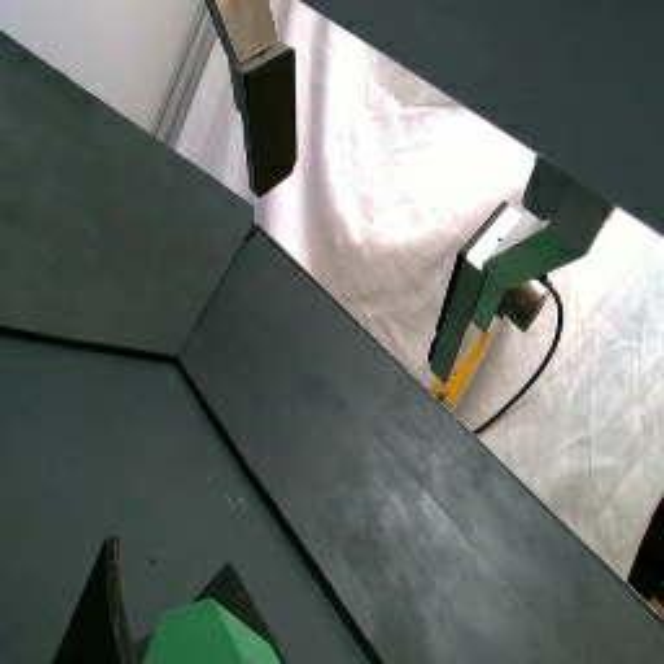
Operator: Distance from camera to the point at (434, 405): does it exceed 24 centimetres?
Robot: Yes
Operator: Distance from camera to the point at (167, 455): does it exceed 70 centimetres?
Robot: No
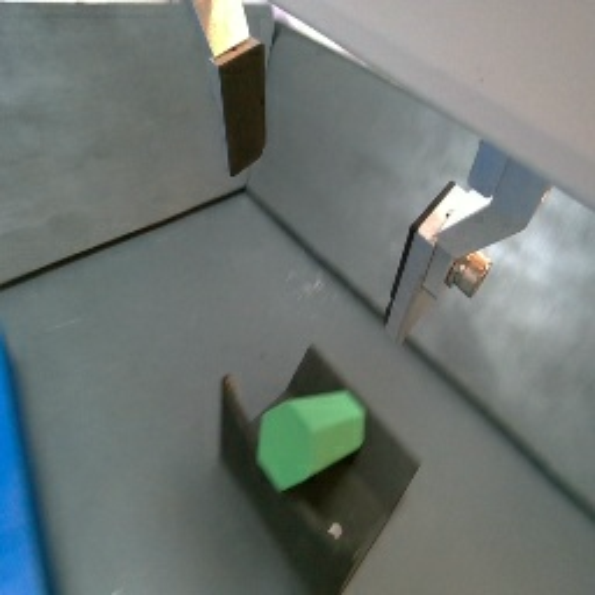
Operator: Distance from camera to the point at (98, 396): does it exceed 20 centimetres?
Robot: Yes
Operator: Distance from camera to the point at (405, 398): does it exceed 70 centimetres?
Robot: No
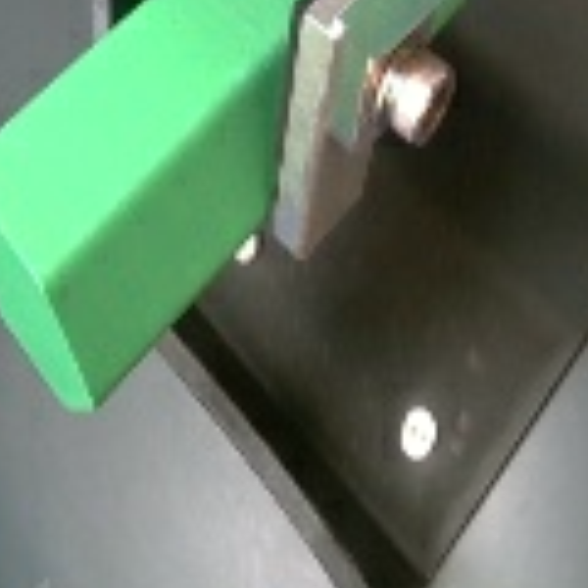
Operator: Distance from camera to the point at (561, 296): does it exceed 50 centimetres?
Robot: No
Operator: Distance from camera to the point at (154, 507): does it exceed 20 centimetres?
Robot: Yes
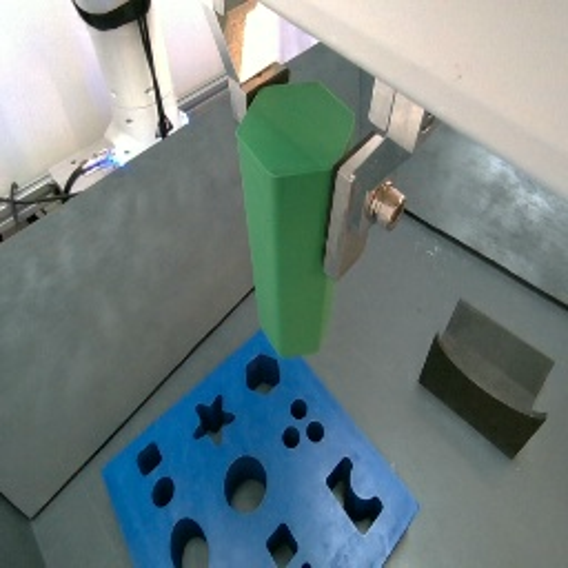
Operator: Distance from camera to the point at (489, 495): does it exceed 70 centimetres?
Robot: No
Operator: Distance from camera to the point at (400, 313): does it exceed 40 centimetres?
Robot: Yes
